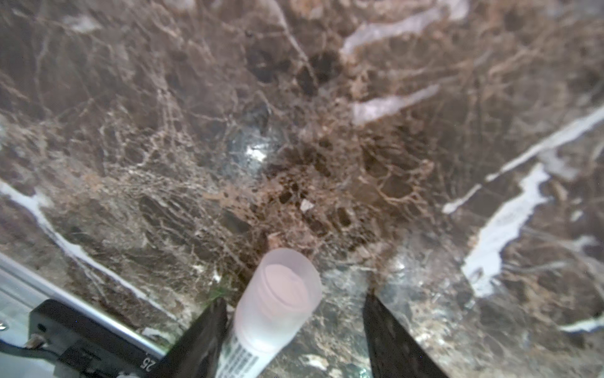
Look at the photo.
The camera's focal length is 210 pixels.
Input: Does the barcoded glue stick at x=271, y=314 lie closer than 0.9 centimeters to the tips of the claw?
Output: No
